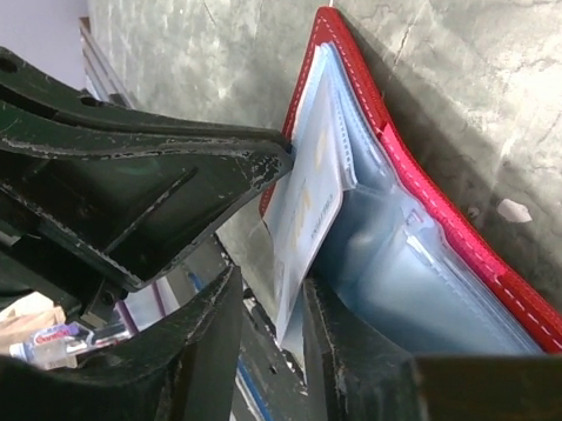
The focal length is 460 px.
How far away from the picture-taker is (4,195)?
0.163 meters

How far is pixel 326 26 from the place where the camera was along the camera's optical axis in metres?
0.144

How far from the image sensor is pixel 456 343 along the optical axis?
0.103 meters

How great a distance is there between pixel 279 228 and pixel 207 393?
101 millimetres

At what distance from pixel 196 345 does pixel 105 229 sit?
0.112 m

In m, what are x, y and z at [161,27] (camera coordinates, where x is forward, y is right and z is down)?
(0.314, -0.080, -0.123)

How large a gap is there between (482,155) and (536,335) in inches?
1.64

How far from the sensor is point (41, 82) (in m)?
0.179

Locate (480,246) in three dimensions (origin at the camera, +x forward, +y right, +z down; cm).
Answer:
(9.8, 4.3, 0.8)

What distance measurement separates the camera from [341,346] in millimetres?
83

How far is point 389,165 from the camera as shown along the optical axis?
11.7 centimetres

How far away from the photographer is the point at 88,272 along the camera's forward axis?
0.193 meters

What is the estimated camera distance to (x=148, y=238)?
7.55 inches

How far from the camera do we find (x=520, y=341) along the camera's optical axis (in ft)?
0.295

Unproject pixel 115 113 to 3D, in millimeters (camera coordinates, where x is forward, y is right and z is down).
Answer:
(179, -63, -37)

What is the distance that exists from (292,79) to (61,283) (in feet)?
0.390

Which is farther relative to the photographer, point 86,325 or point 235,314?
point 86,325

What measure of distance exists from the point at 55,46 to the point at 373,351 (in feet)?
2.183

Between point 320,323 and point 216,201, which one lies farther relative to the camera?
point 216,201

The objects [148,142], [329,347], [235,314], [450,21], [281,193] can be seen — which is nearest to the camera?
[329,347]

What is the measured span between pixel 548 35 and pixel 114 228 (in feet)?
0.515

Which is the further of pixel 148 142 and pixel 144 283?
pixel 144 283

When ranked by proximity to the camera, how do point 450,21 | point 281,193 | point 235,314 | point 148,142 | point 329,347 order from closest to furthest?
point 329,347, point 450,21, point 235,314, point 148,142, point 281,193
